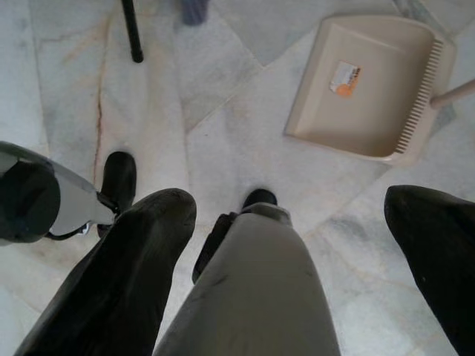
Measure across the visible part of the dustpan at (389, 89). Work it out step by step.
Real span ~ 25.4 cm
Opposite edges: (307, 62), (441, 107)
Span in the image = sqrt((441 - 307)**2 + (107 - 62)**2) = 141 px
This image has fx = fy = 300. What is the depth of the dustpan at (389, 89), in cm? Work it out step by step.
Depth = focal length * real span / span in the image = 300 * 25.4 / 141 = 54.0 cm
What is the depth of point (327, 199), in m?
0.620
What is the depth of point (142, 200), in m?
0.087
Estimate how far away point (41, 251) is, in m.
0.666
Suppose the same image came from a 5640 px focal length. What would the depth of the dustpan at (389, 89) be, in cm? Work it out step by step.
Depth = focal length * real span / span in the image = 5640 * 25.4 / 141 = 1016.0 cm
